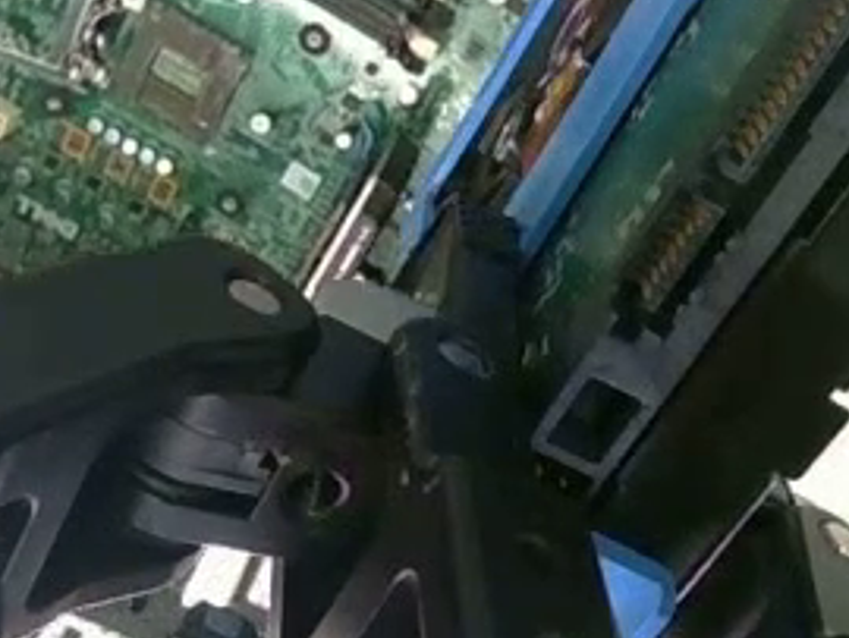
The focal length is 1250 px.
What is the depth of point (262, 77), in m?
0.459
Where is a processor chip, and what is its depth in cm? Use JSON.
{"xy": [183, 73], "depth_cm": 46.1}
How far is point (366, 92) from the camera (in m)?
0.458
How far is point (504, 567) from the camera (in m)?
0.091
